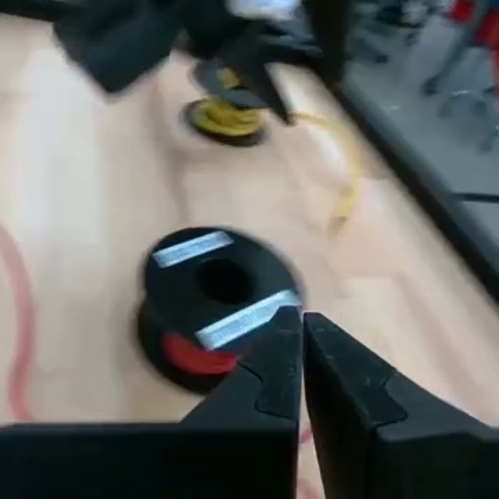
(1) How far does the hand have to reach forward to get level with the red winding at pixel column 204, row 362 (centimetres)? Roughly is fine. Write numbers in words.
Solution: five centimetres
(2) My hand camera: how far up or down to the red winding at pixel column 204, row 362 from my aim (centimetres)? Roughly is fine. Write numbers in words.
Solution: down: four centimetres
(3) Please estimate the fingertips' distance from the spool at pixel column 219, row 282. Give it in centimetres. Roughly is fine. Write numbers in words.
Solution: nine centimetres
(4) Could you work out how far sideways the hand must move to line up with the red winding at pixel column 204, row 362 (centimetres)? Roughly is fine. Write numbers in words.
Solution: left: three centimetres
